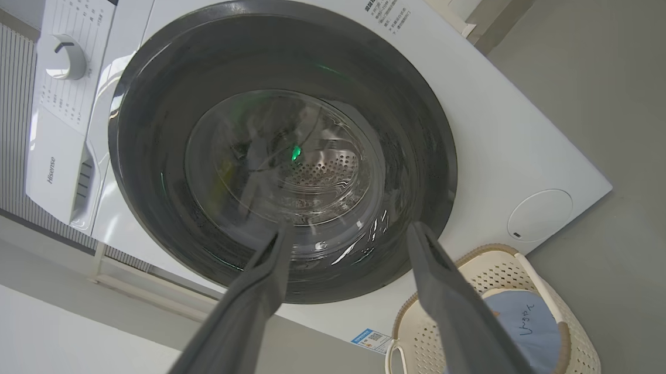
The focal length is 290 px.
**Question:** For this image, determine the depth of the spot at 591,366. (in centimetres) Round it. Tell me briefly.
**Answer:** Along the camera's viewing axis, the spot at 591,366 is 32 cm out.

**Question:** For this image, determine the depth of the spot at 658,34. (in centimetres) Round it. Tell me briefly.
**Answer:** Along the camera's viewing axis, the spot at 658,34 is 49 cm out.

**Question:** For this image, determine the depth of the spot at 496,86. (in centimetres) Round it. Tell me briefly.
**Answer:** Along the camera's viewing axis, the spot at 496,86 is 35 cm out.

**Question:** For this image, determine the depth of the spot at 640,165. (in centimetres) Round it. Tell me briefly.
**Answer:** Along the camera's viewing axis, the spot at 640,165 is 43 cm out.

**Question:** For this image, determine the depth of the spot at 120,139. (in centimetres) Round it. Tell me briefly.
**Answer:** Along the camera's viewing axis, the spot at 120,139 is 37 cm out.

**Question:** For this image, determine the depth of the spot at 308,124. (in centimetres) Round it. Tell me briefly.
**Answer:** Along the camera's viewing axis, the spot at 308,124 is 43 cm out.

